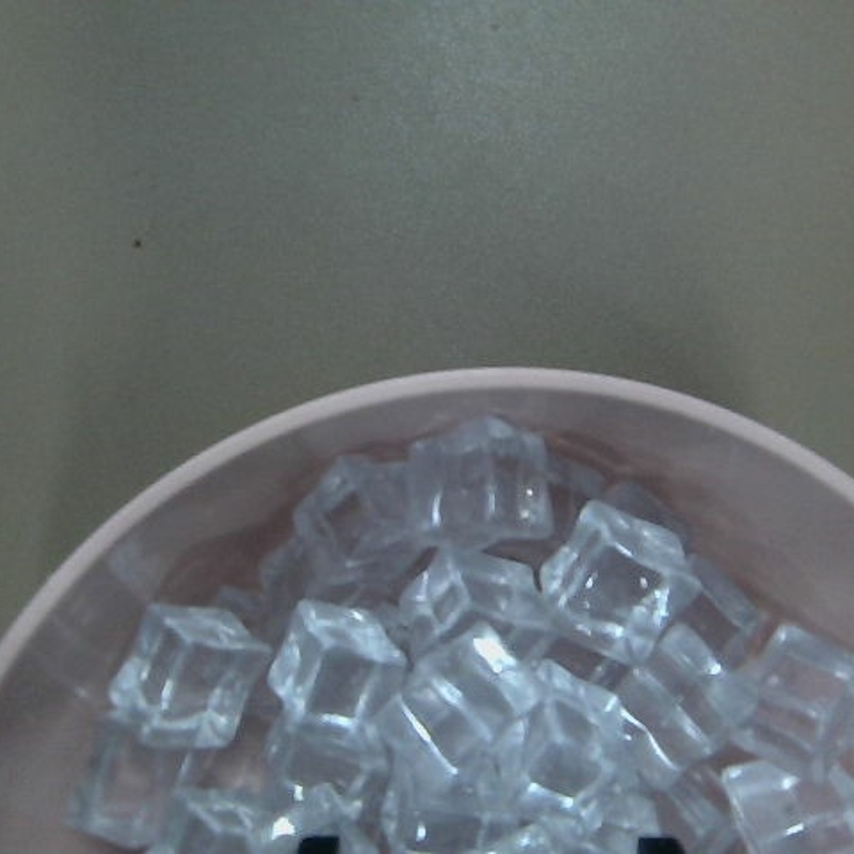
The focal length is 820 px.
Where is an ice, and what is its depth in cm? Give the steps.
Pixel: (189, 675)
Opposite edges: (133, 652), (244, 703)
Apparent size = sqrt((244 - 133)**2 + (703 - 652)**2) = 122 px
True size ~ 2.6 cm
Depth = focal length * true size / apparent size = 820 * 2.6 / 122 = 17.5 cm
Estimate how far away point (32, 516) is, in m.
0.232
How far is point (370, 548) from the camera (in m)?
0.176
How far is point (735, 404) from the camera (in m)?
0.239
